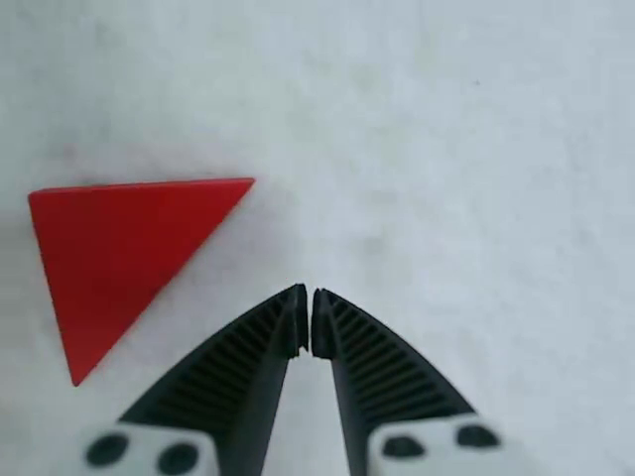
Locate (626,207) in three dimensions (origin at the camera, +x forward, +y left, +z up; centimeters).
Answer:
(13.7, -9.5, 0.7)

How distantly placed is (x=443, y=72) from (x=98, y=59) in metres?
0.098

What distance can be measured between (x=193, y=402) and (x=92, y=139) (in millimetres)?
90

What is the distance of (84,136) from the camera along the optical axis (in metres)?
0.137

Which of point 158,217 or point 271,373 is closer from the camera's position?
point 271,373

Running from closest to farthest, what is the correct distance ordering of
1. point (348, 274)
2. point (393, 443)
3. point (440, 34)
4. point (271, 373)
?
point (393, 443)
point (271, 373)
point (440, 34)
point (348, 274)

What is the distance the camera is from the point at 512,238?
0.140 m

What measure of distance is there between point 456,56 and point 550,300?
0.083 meters

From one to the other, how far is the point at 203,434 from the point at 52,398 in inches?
4.67

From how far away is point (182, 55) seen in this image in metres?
0.129

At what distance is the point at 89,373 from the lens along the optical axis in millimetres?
156

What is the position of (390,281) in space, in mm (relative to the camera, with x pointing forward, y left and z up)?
(146, -25, -16)

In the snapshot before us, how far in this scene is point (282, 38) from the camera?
126mm

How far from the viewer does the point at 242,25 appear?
125mm

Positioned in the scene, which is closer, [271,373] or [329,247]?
[271,373]

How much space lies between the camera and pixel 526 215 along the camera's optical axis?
0.138 metres

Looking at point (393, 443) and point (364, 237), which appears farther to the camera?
point (364, 237)

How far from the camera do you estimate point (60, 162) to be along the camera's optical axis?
0.459ft

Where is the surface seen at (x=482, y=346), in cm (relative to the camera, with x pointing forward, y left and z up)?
(15.2, -5.7, -3.9)

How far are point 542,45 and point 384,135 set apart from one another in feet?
0.158

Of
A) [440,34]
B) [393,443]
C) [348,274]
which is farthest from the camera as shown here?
[348,274]

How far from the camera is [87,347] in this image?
0.148m

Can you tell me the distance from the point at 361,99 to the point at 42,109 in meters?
0.095
